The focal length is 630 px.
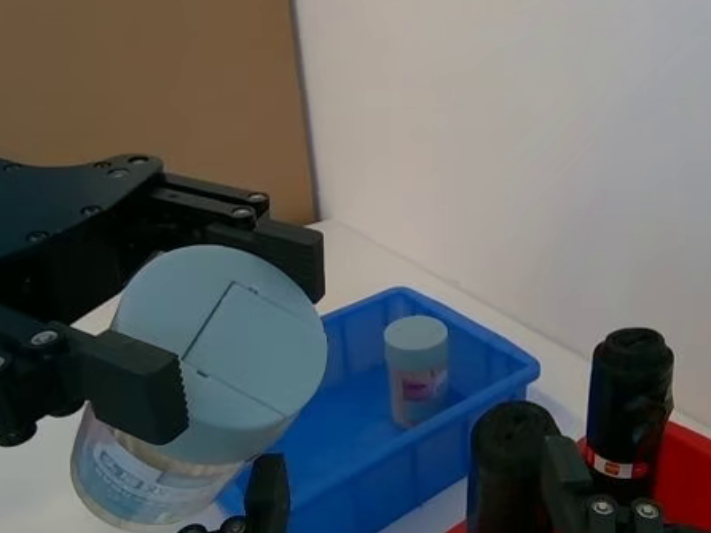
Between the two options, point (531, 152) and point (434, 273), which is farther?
point (434, 273)

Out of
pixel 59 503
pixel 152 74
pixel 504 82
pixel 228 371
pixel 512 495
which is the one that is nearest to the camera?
pixel 228 371

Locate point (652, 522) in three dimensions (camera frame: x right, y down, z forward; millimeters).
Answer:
(64, 56, 131)

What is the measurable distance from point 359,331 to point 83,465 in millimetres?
407

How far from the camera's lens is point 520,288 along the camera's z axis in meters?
0.624

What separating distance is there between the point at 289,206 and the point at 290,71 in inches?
7.49

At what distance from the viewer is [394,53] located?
67.6 centimetres

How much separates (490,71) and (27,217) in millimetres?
480

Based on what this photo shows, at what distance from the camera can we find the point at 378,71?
70.9 cm

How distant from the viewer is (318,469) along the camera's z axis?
1.584 feet

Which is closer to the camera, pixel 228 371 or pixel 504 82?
pixel 228 371

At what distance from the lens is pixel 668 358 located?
306 millimetres

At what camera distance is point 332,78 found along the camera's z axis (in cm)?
80.2

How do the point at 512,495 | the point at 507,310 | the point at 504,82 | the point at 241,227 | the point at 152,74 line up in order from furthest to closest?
the point at 152,74
the point at 507,310
the point at 504,82
the point at 512,495
the point at 241,227

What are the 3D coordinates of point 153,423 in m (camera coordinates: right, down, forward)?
(-0.038, 0.030, 0.121)

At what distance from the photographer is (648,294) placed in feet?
1.608

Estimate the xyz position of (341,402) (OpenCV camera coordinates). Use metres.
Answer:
(-0.011, 0.118, 0.547)

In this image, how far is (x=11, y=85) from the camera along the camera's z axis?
0.704m

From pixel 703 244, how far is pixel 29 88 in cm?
69.3

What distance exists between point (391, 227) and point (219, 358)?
0.663 m

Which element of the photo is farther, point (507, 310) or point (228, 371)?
point (507, 310)

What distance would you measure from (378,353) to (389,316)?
0.122 ft

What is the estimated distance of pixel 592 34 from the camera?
460mm
